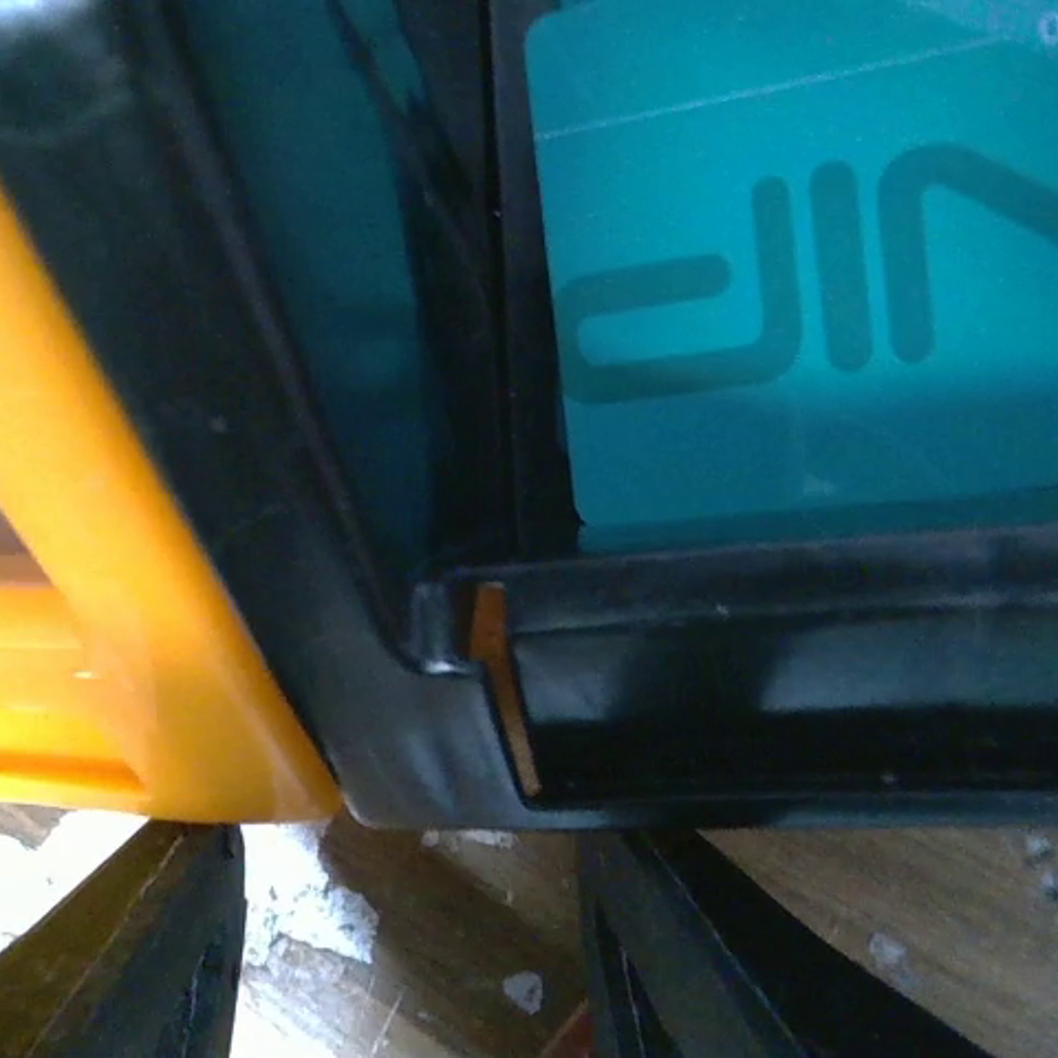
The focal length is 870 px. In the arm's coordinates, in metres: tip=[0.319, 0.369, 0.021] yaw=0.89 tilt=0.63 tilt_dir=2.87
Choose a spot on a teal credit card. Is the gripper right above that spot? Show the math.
Teal credit card: pixel (827, 210)
Where the gripper would land: (430, 813)
Error right in the picture ≈ 0.045 m
Error up in the picture ≈ 0.062 m
Picture right, in the arm's axes = (cos(yaw), sin(yaw)) = (cos(0.89), sin(0.89)) = (0.629, 0.777)
Picture up, in the arm's axes = (-sin(yaw), cos(yaw)) = (-0.777, 0.629)
Move = error right · picture right + error up · picture up = 0.045 · (0.629, 0.777) + 0.062 · (-0.777, 0.629) = (-0.020, 0.074) m
New position = tip + move = (0.319, 0.369) + (-0.020, 0.074) = (0.299, 0.443) m
Distance to move = √((-0.020)² + 0.074²) = 0.077 m
Lined up (within 0.02 m)? 0.077 ≥ 0.02, so no
